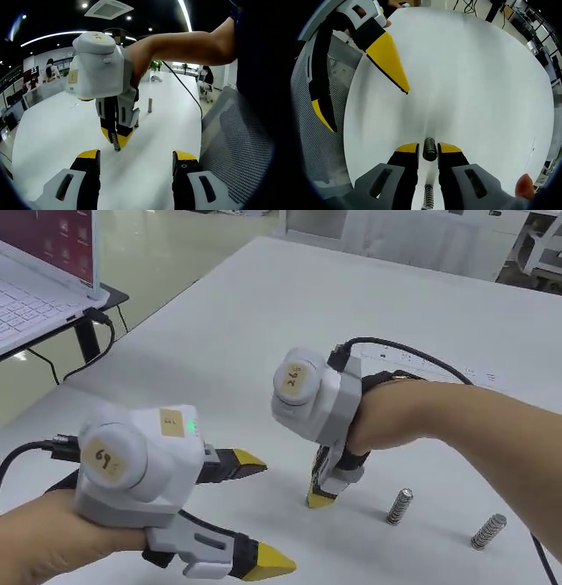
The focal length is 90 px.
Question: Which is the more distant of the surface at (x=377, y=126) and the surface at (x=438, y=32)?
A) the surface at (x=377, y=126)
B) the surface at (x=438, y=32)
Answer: B

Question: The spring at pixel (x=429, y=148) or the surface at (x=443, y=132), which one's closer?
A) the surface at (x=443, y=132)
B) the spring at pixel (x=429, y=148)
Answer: B

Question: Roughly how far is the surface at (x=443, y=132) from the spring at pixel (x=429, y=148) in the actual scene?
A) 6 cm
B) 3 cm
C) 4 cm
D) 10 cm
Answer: C

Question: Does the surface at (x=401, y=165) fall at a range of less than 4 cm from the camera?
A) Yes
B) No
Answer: B

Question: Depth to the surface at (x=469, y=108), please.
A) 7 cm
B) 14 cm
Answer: B

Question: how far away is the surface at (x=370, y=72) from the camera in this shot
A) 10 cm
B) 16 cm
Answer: B

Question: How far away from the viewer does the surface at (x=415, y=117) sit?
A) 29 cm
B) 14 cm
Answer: B

